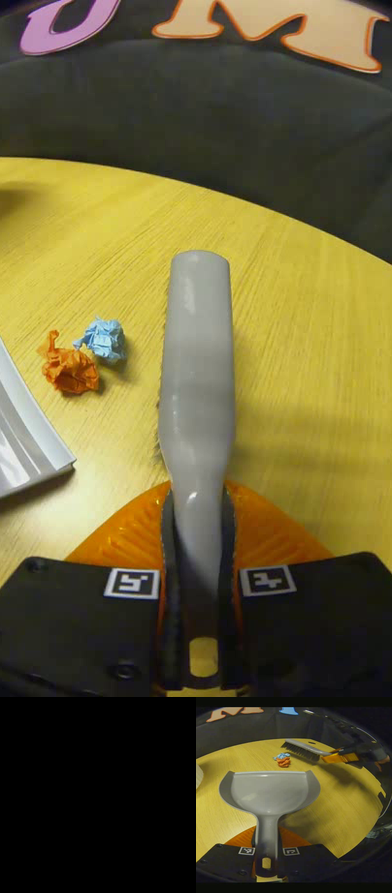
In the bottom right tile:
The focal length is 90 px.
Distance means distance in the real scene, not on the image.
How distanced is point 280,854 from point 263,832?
50 millimetres

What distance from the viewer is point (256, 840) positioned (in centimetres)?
8.6

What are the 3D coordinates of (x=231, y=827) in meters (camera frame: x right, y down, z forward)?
(-0.108, 0.069, 0.125)

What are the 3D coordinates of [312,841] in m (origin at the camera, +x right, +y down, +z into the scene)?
(0.038, 0.092, 0.142)

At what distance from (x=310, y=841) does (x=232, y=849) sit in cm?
12.8

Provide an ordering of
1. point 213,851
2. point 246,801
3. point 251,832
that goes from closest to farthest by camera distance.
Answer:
point 213,851
point 251,832
point 246,801

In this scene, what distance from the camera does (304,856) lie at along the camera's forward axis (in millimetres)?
62

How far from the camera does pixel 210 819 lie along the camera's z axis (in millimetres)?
118

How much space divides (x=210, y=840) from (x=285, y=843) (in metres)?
0.14

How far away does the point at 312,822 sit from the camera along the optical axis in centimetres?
16.7

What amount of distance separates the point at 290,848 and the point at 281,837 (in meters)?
0.03

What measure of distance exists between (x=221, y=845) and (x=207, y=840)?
104 millimetres

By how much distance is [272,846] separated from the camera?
9.4 centimetres

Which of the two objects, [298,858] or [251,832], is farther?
[251,832]

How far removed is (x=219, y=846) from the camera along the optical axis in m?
0.05

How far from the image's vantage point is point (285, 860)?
5.6cm

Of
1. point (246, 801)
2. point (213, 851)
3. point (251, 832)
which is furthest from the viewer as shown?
point (246, 801)

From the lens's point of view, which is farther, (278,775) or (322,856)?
(278,775)

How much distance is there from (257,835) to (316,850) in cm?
7.1

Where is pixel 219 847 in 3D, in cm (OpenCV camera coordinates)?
(-6.4, 5.8, 4.9)

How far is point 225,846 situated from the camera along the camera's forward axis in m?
0.05

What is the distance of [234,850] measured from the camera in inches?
2.13

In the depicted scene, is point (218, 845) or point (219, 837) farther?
point (219, 837)
